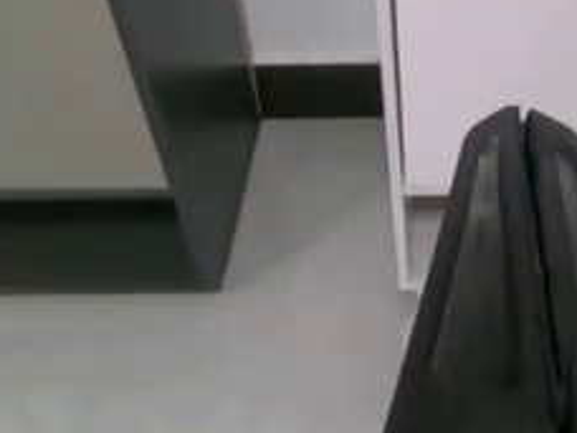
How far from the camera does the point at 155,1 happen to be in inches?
25.57

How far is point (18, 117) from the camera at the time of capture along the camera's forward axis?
0.678 meters

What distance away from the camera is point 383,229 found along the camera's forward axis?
0.829 meters

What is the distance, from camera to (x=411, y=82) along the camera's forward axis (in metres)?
0.591

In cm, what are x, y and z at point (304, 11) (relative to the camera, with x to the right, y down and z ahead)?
(2.0, -21.6, 87.3)

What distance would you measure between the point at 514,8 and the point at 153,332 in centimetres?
44.2

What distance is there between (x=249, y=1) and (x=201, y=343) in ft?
1.163

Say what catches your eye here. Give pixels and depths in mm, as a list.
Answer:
- floor (29,416): 752 mm

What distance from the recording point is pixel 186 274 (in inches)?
31.46

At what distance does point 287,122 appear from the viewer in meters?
0.954

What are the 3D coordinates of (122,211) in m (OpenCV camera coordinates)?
(-0.153, -0.006, 0.839)

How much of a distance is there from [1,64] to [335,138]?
0.379 m

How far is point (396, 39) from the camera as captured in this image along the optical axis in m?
0.568

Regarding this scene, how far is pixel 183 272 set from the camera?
0.800 meters
